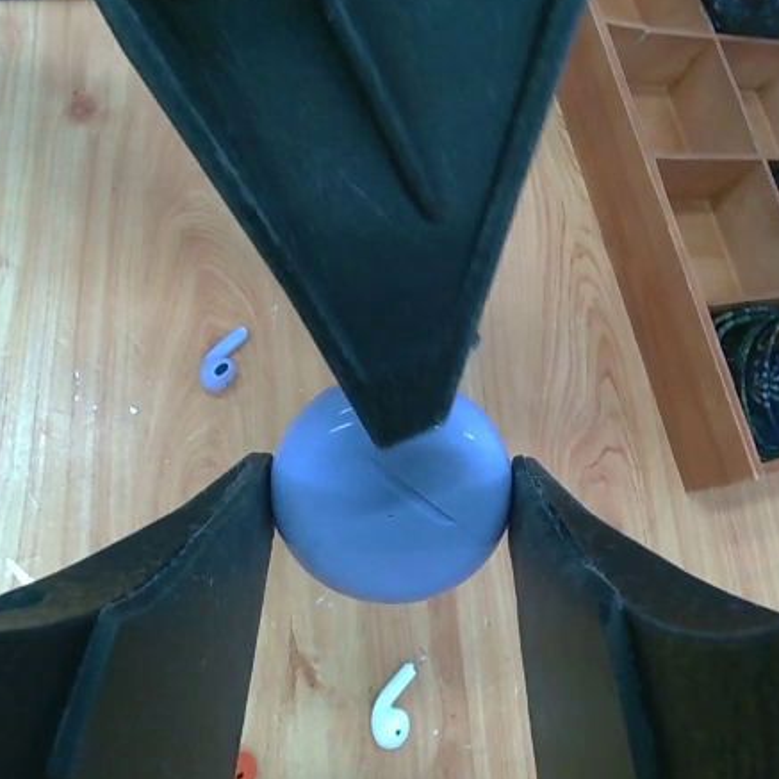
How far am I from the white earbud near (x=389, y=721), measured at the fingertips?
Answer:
16.8 cm.
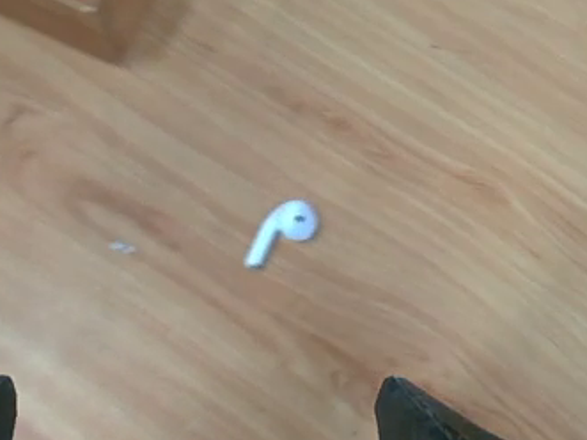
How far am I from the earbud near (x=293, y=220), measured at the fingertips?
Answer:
13.6 cm.
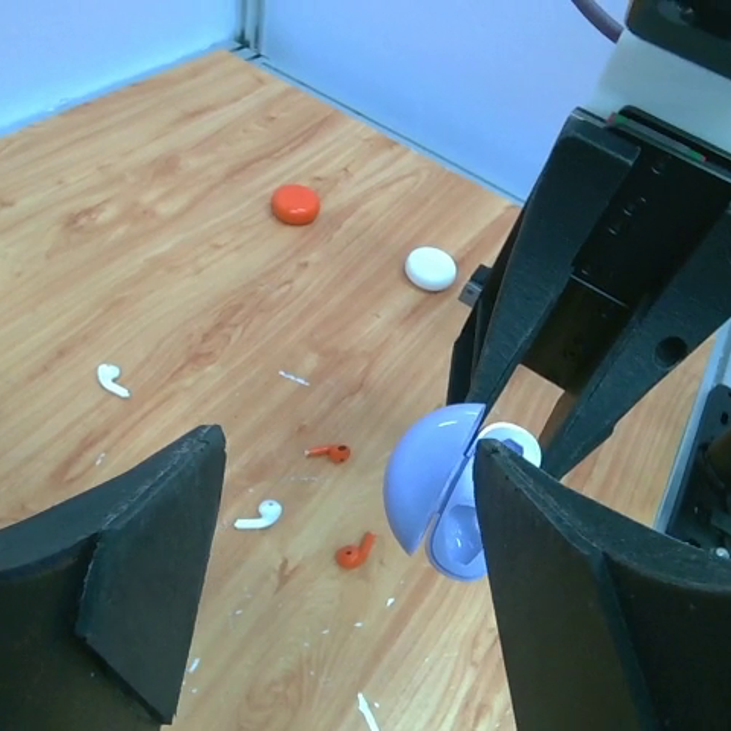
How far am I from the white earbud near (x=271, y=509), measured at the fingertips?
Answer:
26.9 cm.
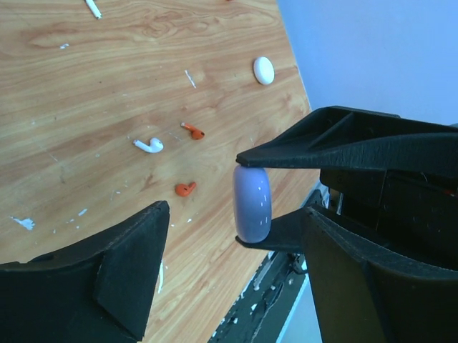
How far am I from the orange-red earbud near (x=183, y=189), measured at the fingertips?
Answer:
18.7 cm.
